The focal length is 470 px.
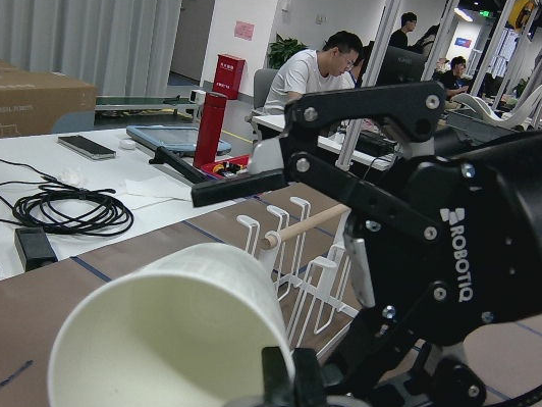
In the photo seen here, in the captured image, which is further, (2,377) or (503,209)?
(2,377)

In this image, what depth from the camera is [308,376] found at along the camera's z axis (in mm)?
136

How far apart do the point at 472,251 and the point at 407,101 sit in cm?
6.6

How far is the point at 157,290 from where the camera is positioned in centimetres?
20.7

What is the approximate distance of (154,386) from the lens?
0.200 metres

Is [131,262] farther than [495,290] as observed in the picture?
Yes

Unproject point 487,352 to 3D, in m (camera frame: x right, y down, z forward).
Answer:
(0.333, 0.229, 0.732)

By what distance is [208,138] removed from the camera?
1371mm

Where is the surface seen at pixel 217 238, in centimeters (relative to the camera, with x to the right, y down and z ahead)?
(-9.7, 6.3, 85.5)

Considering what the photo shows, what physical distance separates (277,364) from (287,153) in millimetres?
79

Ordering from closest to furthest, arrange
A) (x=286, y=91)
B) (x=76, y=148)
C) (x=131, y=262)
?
1. (x=131, y=262)
2. (x=76, y=148)
3. (x=286, y=91)

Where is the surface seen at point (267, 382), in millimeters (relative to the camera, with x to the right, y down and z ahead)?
(-1, 51, 134)

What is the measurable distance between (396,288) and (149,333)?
108mm

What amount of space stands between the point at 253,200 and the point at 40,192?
1.516 ft

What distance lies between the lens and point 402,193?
19.1cm

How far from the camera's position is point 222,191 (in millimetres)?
178

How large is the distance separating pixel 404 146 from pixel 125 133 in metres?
1.448

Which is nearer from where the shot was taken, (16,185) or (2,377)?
(2,377)

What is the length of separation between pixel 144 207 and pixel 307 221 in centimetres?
60.9

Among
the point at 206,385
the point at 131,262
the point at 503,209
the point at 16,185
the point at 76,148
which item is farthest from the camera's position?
the point at 76,148

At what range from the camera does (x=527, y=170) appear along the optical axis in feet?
0.602

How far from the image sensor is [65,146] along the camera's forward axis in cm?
129.7

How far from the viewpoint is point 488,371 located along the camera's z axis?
685 mm
